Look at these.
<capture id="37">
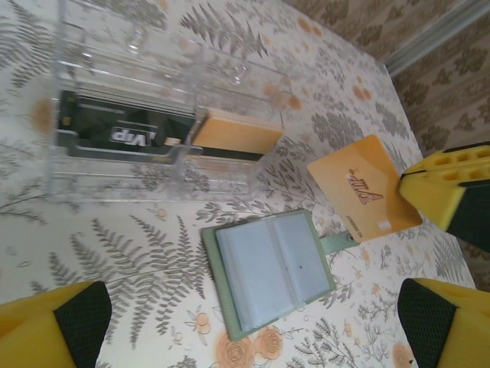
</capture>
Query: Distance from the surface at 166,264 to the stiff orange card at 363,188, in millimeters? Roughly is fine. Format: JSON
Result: {"answer_mm": 172}
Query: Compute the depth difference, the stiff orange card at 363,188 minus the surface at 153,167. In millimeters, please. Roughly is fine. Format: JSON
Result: {"answer_mm": -65}
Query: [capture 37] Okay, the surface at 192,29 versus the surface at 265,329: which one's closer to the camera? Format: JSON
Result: {"answer": "surface at 265,329"}
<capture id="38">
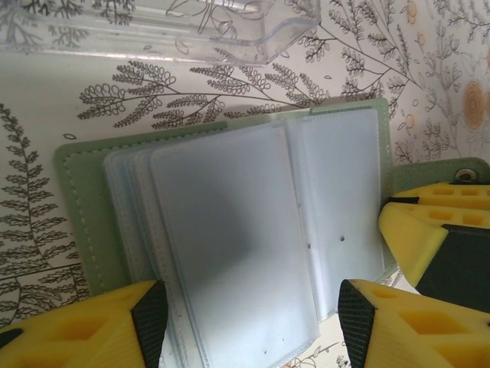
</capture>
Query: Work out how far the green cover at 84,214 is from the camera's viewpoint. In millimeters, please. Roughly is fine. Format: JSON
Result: {"answer_mm": 92}
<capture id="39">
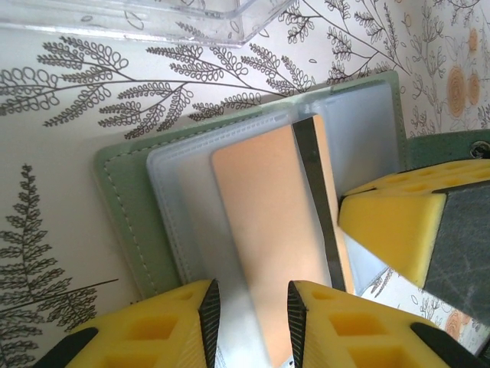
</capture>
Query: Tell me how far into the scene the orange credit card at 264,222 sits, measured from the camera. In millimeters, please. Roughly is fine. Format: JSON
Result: {"answer_mm": 106}
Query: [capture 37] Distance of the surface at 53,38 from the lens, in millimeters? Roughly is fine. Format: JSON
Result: {"answer_mm": 275}
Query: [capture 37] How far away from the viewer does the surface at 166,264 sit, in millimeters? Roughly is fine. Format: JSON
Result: {"answer_mm": 257}
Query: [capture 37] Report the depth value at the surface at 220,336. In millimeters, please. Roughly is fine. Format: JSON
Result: {"answer_mm": 260}
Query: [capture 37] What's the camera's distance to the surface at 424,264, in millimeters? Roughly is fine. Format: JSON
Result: {"answer_mm": 523}
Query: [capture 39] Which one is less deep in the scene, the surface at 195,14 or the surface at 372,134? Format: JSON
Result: {"answer": "surface at 195,14"}
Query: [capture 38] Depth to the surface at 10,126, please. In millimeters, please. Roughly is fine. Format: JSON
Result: {"answer_mm": 81}
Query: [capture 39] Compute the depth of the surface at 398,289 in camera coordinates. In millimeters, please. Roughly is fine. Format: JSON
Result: {"answer_mm": 189}
